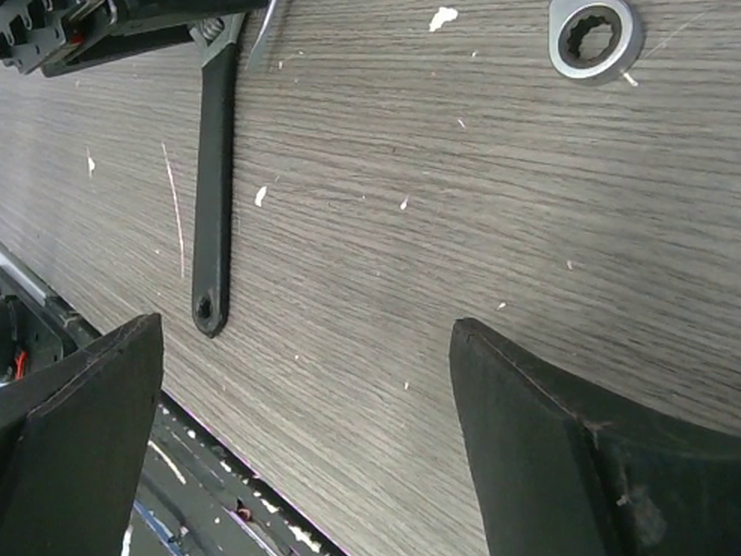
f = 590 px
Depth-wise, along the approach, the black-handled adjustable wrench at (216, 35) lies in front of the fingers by 18 centimeters.
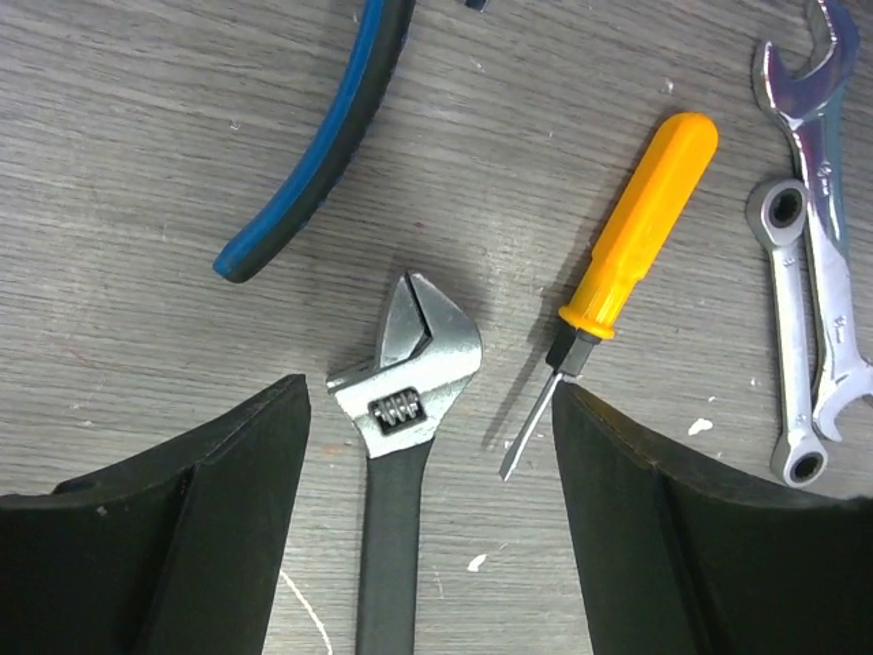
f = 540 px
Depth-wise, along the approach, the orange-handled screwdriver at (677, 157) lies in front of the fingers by 6 centimeters.
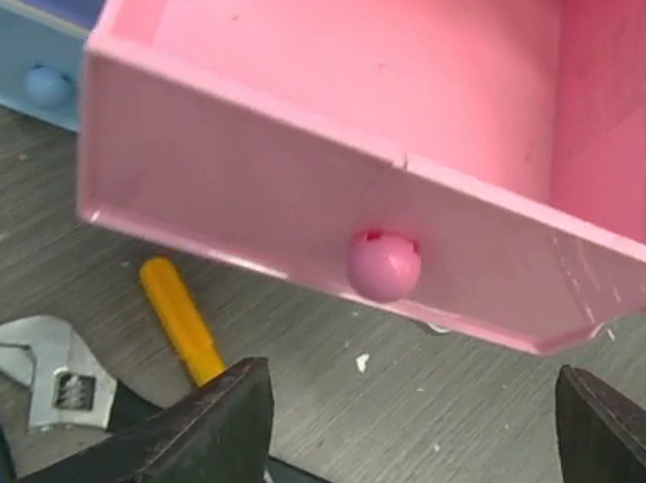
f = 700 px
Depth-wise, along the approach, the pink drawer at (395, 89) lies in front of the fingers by 12 centimeters.
